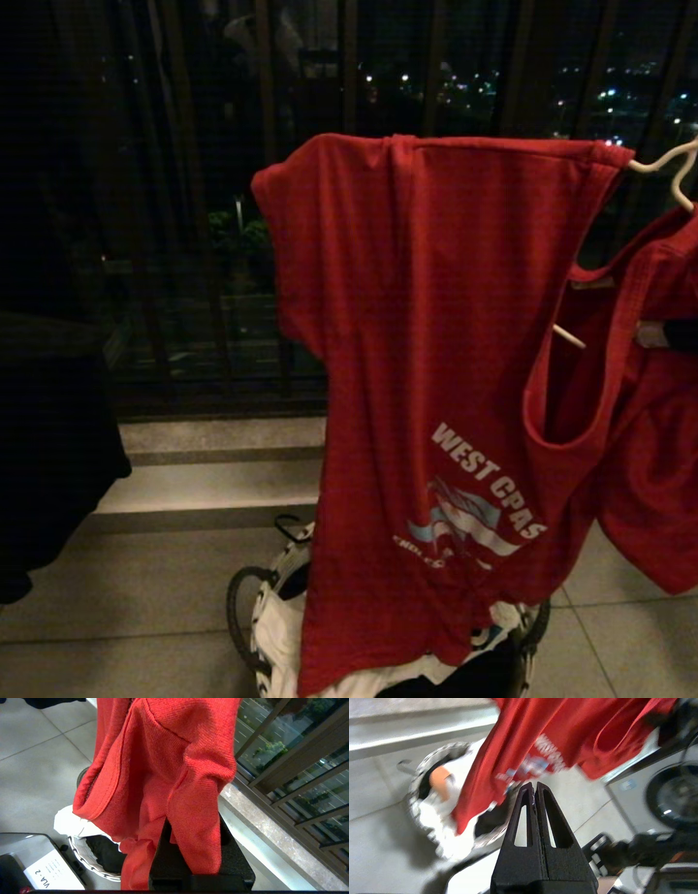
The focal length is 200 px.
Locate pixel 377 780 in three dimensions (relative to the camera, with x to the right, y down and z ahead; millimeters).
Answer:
(-595, -62, 770)

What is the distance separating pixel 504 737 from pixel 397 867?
2.204ft

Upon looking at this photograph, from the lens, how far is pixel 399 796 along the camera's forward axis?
2.617ft

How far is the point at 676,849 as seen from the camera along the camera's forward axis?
0.51m

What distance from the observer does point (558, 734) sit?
39.5 cm

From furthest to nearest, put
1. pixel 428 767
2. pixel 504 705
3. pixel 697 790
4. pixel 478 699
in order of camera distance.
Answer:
pixel 697 790
pixel 478 699
pixel 428 767
pixel 504 705

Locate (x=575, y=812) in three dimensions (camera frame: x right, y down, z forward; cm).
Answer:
(36.2, 11.3, 136.8)

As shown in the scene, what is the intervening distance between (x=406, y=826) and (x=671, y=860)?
0.90 meters

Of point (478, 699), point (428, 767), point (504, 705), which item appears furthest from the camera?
point (478, 699)

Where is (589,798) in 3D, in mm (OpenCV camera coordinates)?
(504, 20, 1498)

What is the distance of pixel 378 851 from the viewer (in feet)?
2.29

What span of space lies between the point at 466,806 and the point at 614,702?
396mm

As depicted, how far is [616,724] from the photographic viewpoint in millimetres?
373

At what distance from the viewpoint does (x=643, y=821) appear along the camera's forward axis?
5.028 feet

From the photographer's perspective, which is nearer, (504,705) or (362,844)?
(504,705)

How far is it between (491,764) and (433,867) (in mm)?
581

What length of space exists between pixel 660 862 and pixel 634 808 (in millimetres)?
1112

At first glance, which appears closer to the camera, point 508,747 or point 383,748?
point 508,747

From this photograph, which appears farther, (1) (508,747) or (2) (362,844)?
(2) (362,844)

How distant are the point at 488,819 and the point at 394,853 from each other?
1.266 ft

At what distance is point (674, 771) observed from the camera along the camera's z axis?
1.29 metres

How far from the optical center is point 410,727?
800 millimetres

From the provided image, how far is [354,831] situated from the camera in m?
0.68
